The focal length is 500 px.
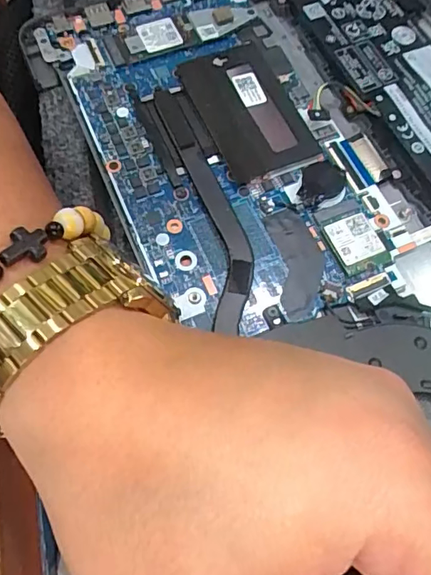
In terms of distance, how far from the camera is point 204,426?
0.113 meters

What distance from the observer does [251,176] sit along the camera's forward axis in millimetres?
233

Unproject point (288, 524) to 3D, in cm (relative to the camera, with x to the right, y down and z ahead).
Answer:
(1.5, 4.8, 10.4)

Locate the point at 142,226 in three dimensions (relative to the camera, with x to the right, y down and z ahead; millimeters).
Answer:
(-33, -28, 223)

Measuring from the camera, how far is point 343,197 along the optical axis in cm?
23.2

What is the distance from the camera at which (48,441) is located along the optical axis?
0.122 m

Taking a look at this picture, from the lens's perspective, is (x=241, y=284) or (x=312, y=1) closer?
(x=241, y=284)

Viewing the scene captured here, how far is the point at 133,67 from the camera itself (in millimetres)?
254

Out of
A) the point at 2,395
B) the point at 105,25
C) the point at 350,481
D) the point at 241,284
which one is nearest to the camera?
the point at 350,481

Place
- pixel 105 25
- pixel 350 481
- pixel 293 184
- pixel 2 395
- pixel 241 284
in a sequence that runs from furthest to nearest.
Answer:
pixel 105 25
pixel 293 184
pixel 241 284
pixel 2 395
pixel 350 481

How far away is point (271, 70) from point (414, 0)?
108 mm

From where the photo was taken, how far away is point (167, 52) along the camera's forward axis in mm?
258

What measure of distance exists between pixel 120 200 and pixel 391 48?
0.171m

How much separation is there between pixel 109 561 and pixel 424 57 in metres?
0.278

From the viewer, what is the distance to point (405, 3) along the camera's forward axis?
11.25 inches

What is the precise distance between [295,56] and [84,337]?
20.9 centimetres

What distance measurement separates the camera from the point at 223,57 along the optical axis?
0.258 m

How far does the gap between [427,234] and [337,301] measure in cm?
5.8

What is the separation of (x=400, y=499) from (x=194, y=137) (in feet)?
0.602

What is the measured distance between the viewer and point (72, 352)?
13.2cm

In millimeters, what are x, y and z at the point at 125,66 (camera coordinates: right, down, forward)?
(-47, -115, 254)

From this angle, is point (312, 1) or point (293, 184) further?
point (312, 1)
